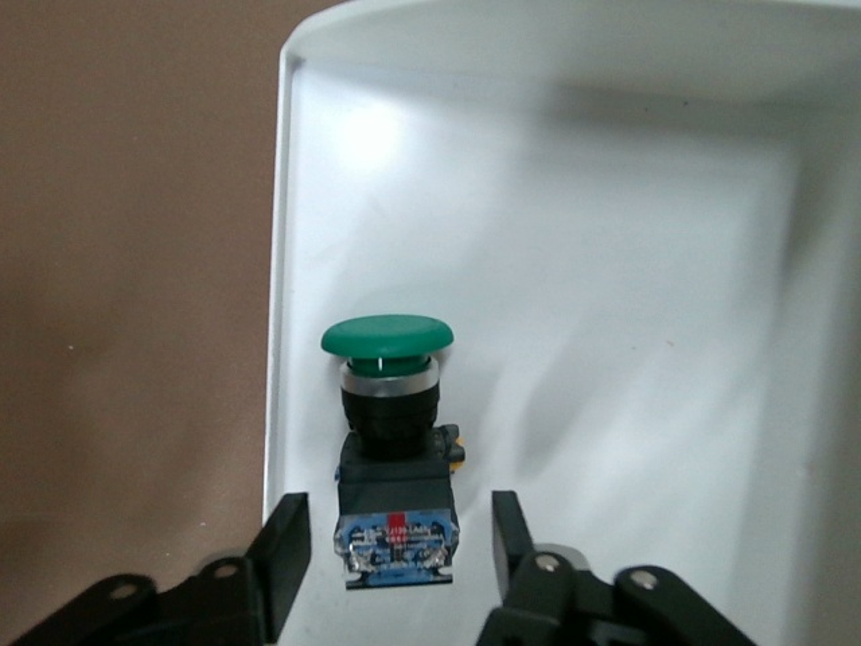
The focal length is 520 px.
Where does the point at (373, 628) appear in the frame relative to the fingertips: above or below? Below.
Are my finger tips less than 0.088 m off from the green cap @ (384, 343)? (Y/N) Y.
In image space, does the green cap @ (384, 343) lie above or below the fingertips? Above.
